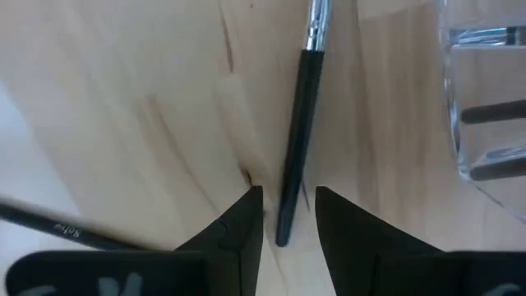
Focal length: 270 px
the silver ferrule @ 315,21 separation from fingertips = 6.5 cm
